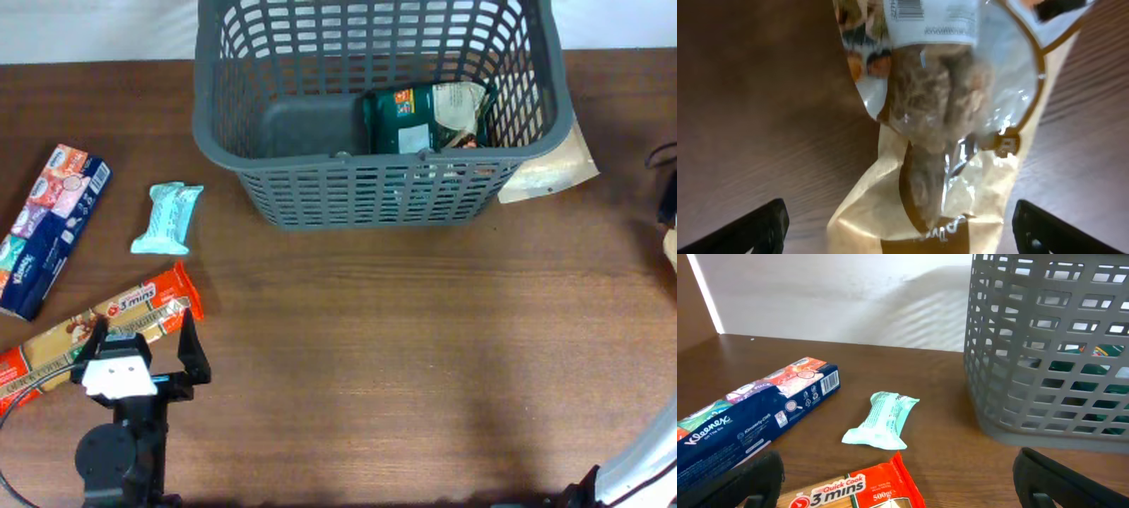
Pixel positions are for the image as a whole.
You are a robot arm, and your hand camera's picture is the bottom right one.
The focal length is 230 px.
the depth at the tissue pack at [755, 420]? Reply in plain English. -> Relative to the camera, the tissue pack at [755, 420] sits at a depth of 28.8 cm.
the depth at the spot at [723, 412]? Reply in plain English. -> Relative to the camera, the spot at [723, 412] sits at a depth of 27.0 cm.
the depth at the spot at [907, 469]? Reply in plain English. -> Relative to the camera, the spot at [907, 469] sits at a depth of 29.0 cm.
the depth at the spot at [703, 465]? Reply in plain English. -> Relative to the camera, the spot at [703, 465] sits at a depth of 23.9 cm.
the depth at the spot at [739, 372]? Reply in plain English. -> Relative to the camera, the spot at [739, 372] sits at a depth of 46.4 cm.
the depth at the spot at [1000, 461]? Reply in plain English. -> Relative to the camera, the spot at [1000, 461] sits at a depth of 30.7 cm.
